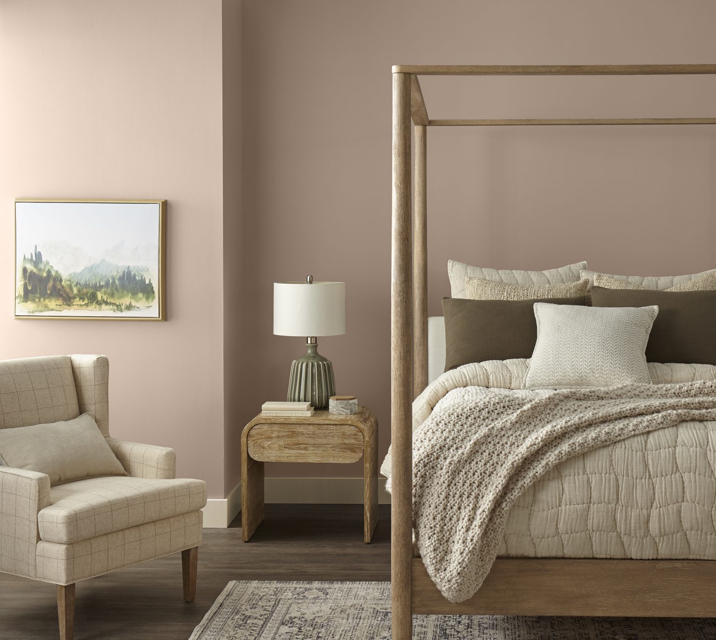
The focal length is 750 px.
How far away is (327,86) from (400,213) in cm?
227

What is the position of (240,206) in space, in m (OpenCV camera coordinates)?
(-0.65, -0.62, 4.12)

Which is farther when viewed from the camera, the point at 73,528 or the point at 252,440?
the point at 252,440

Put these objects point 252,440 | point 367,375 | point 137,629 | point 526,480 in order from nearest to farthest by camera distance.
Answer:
point 526,480 → point 137,629 → point 252,440 → point 367,375

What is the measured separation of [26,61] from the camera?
373cm

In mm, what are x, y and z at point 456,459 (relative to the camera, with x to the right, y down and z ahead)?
(284, 400, 2154)

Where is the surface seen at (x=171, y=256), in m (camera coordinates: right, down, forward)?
(-0.94, -0.32, 3.77)

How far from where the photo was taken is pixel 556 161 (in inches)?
161

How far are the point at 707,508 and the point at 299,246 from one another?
264 centimetres

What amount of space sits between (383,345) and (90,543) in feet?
6.70

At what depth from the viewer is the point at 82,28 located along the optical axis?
12.2ft

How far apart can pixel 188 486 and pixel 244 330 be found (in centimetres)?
146

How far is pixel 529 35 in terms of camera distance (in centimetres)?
405

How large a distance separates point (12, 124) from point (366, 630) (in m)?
2.94

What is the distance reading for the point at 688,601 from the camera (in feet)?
6.81

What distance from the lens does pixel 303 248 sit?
417 cm

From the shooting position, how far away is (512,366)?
3.16 metres

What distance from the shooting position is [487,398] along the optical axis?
91.1 inches

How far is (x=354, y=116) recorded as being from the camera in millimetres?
4125

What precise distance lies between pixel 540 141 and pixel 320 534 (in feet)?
7.78

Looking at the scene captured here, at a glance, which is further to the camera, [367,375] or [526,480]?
[367,375]

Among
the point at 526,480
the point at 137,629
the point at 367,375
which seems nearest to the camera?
the point at 526,480

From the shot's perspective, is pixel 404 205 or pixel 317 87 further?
pixel 317 87
